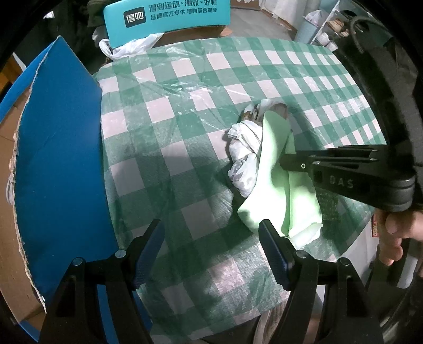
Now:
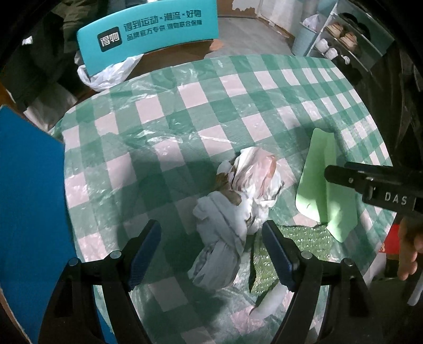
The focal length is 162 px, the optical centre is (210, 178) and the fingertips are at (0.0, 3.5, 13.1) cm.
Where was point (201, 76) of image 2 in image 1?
[224, 49]
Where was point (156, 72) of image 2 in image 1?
[187, 41]
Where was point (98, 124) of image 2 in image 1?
[136, 75]
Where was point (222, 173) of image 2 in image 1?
[249, 112]
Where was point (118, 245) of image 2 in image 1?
[154, 168]
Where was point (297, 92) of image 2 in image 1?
[299, 69]
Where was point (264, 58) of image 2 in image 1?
[272, 41]
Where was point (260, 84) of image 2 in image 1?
[270, 59]
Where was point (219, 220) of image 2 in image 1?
[251, 136]
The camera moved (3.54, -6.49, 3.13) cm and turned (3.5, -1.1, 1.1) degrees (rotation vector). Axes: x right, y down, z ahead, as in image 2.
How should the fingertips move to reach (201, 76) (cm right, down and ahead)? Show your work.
In image 1: (224, 49)
Lens distortion: too large to triangulate
Depth by eye ≈ 18.8 cm
Right of the camera ≈ -1.2 cm
Down from the camera ≈ -13.7 cm
From the fingertips = (right, down, depth) − fingertips = (-1.2, -13.7, 18.8) − (0.0, 3.5, 13.1) = (-1.2, -17.2, 5.7) cm
If I closed now, would that point be between the fingertips? no
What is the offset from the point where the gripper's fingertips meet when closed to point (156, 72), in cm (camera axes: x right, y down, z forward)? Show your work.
In image 1: (187, 41)
Lens distortion: too large to triangulate
Depth by eye ≈ 17.4 cm
Right of the camera ≈ -7.3 cm
Down from the camera ≈ -14.2 cm
From the fingertips = (right, down, depth) − fingertips = (-7.3, -14.2, 17.4) − (0.0, 3.5, 13.1) = (-7.3, -17.7, 4.3) cm
If I closed now, would that point be between the fingertips? no
